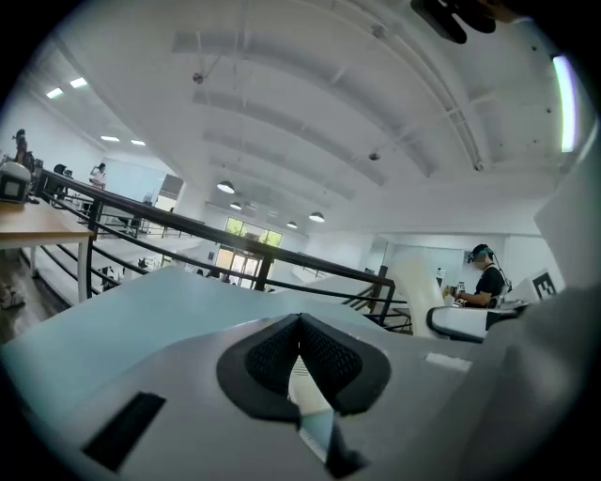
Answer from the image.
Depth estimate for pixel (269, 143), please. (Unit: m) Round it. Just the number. 3.60
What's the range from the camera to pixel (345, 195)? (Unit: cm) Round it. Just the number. 513
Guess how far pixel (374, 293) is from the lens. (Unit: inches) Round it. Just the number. 129
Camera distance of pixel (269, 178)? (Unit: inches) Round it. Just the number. 208
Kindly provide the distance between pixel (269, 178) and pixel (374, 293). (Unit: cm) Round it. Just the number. 531
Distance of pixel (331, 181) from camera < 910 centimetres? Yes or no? Yes
